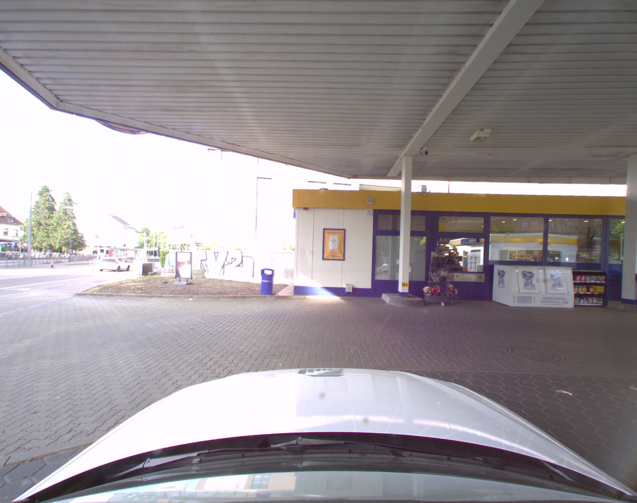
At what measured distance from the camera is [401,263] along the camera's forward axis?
8369mm

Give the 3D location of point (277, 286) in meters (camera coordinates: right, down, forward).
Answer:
(-2.02, 1.70, 13.63)

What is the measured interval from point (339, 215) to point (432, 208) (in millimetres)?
3055

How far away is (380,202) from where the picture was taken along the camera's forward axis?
9257 millimetres

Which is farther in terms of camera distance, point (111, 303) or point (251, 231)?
point (251, 231)

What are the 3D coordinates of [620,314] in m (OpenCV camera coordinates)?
(8.05, 1.67, 7.40)

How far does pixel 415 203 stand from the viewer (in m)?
9.24

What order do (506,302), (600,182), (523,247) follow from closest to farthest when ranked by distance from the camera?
1. (506,302)
2. (600,182)
3. (523,247)

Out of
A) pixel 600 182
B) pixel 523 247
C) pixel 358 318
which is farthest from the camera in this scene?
pixel 523 247

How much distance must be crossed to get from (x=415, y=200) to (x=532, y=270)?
3984mm

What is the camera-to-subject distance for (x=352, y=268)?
30.6 feet

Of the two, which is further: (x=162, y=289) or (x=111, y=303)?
(x=162, y=289)

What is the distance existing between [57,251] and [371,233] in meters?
92.7

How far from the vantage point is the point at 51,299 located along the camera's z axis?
10.4m

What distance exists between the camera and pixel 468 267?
32.1 feet

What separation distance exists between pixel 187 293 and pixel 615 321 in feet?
40.4

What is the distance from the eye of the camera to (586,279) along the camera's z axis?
8.64m

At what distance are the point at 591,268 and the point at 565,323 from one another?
404 centimetres

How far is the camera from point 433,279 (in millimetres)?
8175

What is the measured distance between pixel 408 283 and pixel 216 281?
36.5 ft

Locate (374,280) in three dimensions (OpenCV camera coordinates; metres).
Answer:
(1.86, 0.95, 9.31)

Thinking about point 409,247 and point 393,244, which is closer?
point 409,247

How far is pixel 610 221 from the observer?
30.0 ft
